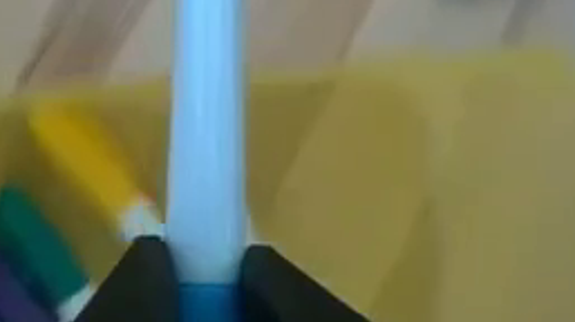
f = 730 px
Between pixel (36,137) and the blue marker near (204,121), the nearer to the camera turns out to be the blue marker near (204,121).
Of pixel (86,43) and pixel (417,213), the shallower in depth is pixel (86,43).
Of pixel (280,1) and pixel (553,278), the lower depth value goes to pixel (280,1).
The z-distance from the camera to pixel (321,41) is 226 mm.
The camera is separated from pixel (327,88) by 228 mm.
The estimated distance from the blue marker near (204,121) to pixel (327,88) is 125 mm.
